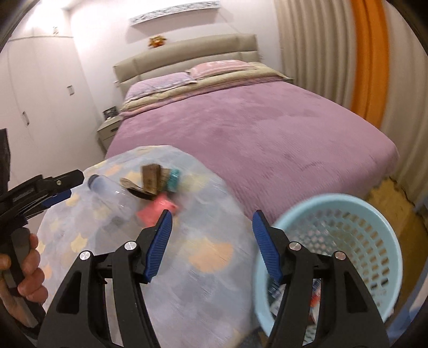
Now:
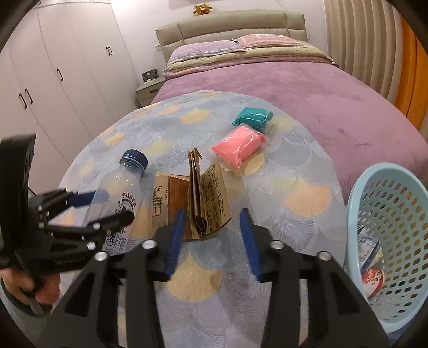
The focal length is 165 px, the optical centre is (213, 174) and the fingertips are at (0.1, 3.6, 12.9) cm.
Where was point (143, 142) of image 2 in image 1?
[93, 205]
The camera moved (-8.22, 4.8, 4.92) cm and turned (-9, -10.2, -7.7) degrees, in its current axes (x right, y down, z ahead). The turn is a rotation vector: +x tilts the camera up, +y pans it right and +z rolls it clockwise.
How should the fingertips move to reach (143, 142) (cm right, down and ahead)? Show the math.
In image 1: (93, 205)
Lens distortion: too large to triangulate
Estimated depth ~ 28.7 cm
Right of the camera ~ -13.2 cm
Down from the camera ~ -6.0 cm
Offset = (right, down, depth) - fingertips = (-13.2, -6.0, 28.7) - (0.1, 3.6, 12.9) = (-13.3, -9.6, 15.8) cm
Between the fingers? no
